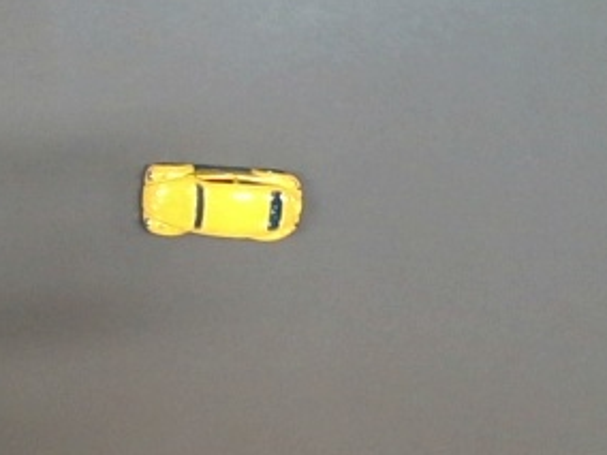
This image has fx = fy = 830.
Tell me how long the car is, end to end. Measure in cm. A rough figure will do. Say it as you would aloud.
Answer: Eleven centimetres
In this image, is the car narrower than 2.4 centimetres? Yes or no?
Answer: No
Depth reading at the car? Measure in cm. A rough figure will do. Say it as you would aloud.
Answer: Fifty-four centimetres
